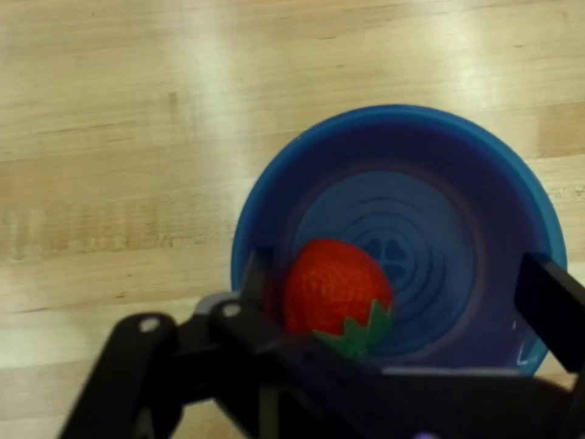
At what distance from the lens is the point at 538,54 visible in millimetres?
217

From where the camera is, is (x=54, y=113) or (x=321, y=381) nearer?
(x=321, y=381)

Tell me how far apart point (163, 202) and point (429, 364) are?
0.484ft

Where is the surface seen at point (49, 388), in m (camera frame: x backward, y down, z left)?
(-0.231, 0.085, 0.121)

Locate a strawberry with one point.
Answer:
(334, 287)

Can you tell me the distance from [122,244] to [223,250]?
0.169ft

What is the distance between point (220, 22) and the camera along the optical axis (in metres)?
0.231

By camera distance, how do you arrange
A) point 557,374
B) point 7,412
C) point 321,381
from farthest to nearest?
point 7,412 → point 557,374 → point 321,381

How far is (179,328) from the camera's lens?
11.5 centimetres

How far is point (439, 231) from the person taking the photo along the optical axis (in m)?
0.168

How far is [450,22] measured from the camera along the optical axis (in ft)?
0.726

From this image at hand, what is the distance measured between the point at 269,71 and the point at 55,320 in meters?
0.165

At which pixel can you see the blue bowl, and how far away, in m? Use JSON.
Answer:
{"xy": [436, 262], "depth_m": 0.168}

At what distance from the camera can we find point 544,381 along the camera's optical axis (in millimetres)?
91

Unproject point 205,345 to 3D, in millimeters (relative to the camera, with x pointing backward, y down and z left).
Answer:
(-111, 31, 21)

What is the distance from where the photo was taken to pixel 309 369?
0.086 m

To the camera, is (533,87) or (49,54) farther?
(49,54)

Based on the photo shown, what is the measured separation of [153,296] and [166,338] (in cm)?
13.3

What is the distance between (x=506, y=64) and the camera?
0.218m
